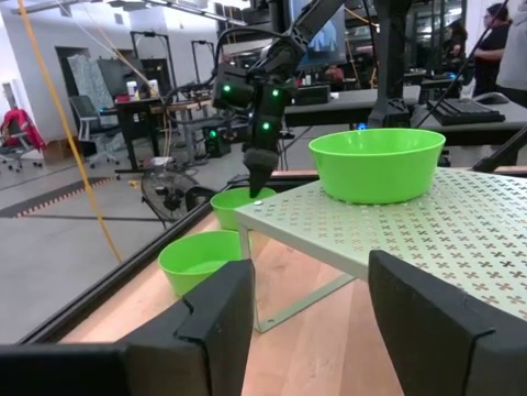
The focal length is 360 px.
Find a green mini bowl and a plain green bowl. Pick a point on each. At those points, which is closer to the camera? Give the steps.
Green mini bowl: pixel (234, 198), depth ≈ 66.1 cm
Plain green bowl: pixel (376, 163), depth ≈ 27.9 cm
Comparison: 27.9 < 66.1
Closer to the camera: plain green bowl
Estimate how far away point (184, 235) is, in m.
0.587
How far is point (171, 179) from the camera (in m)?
2.725
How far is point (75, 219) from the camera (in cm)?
314.8
